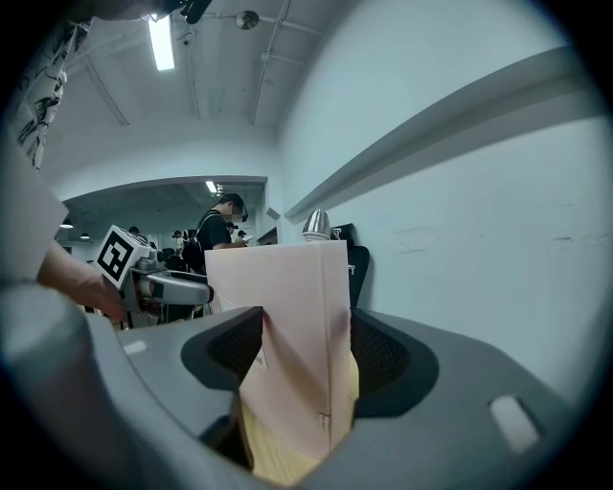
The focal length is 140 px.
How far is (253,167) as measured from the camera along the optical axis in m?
2.003

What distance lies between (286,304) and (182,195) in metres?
6.491

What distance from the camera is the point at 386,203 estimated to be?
716 millimetres

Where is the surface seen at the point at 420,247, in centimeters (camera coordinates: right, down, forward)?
(52.8, 2.8, 56.5)

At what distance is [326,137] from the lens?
0.913 meters

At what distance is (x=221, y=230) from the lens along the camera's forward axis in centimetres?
90.1

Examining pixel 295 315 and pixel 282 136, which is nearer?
pixel 295 315

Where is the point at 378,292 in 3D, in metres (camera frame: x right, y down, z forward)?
(0.448, 0.311, 0.801)

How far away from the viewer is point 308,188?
1222 mm

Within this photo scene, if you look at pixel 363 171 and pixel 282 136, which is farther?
pixel 282 136

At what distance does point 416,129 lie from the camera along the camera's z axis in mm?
427

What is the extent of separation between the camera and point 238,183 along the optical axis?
342.8cm

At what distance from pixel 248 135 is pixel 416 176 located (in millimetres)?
2468

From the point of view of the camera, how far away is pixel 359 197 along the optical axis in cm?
89.8

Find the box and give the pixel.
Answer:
(286, 325)

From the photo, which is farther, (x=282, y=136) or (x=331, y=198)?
(x=282, y=136)

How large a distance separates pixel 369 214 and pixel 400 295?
0.497 metres

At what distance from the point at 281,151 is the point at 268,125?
2.239ft
